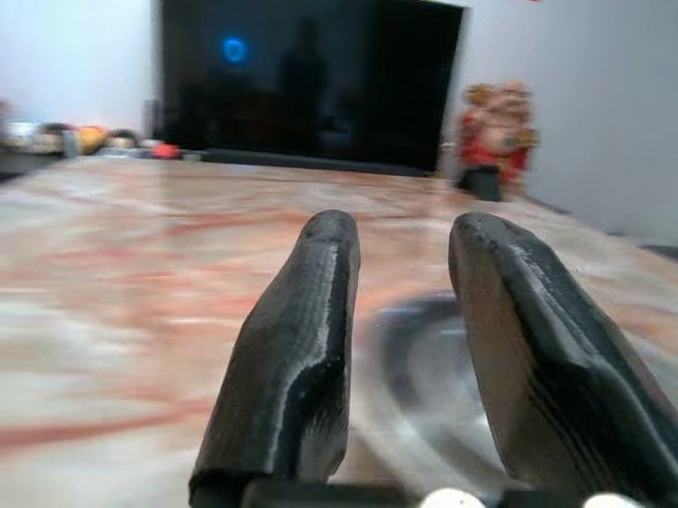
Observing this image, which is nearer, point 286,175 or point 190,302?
point 190,302

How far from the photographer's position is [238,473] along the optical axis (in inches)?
2.58

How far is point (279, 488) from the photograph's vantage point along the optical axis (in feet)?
0.21

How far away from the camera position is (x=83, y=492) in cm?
16.1

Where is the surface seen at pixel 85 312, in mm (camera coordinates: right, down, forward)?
(-172, 42, 290)

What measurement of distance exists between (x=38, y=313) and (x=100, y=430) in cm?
13.5

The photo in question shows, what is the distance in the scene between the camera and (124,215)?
0.51 metres

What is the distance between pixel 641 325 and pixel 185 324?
0.39 meters

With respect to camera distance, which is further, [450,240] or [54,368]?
[54,368]

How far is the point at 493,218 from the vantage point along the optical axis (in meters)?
0.09

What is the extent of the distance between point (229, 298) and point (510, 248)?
286 mm

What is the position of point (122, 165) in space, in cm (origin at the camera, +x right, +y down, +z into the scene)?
(-39.5, -16.0, 78.0)

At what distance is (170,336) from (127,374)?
0.144 ft

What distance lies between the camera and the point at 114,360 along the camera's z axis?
0.800 ft

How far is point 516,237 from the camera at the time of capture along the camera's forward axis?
78 mm

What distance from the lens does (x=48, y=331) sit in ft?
0.86

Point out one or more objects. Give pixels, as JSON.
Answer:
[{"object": "blurred bowl", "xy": [445, 385]}]

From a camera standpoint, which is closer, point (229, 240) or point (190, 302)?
point (190, 302)
